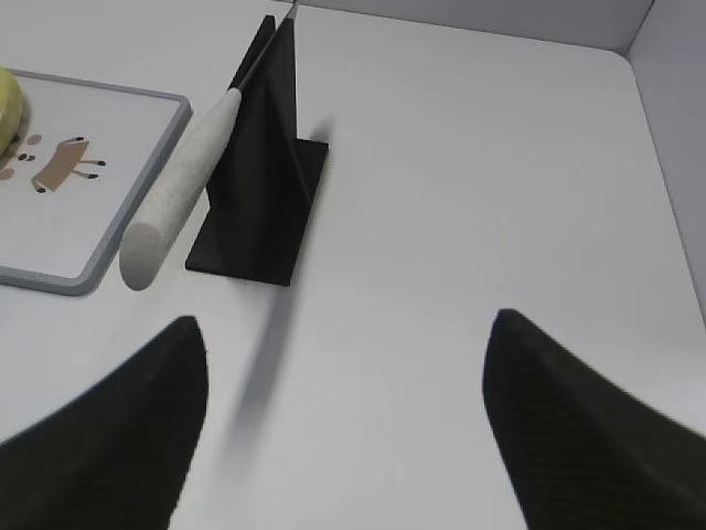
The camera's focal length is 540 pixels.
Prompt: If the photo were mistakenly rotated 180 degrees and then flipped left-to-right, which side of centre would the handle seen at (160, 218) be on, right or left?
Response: Left.

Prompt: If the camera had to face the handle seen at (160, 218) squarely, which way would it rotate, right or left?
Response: Left.

